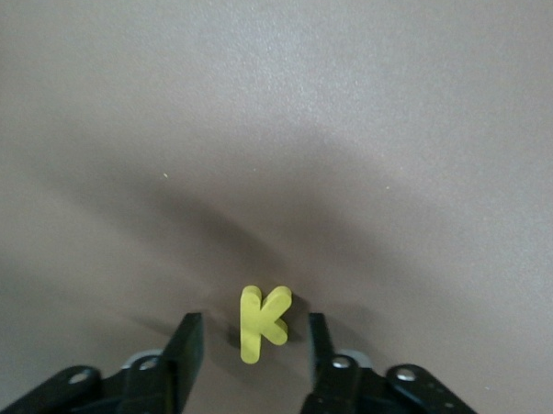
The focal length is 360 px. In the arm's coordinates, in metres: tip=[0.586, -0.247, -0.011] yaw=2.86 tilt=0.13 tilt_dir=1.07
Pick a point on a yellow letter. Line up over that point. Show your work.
Yellow letter: at (260, 319)
Where the gripper would land: (254, 332)
Gap right in the image: about 0.003 m
Gap up in the image: about 0.011 m
Image right, in the arm's axes = (cos(yaw), sin(yaw)) = (cos(2.86), sin(2.86)) = (-0.961, 0.278)
Image up, in the arm's axes = (-sin(yaw), cos(yaw)) = (-0.278, -0.961)
Move = gap right * image right + gap up * image up = 0.003 * (-0.961, 0.278) + 0.011 * (-0.278, -0.961) = (-0.006, -0.010) m
Target = tip + move = (0.586, -0.247) + (-0.006, -0.010) = (0.580, -0.257) m
Length of the move = sqrt((-0.006)^2 + (-0.010)^2) = 0.012 m
Lined up already (within 0.02 m)? 0.012 < 0.02, so yes
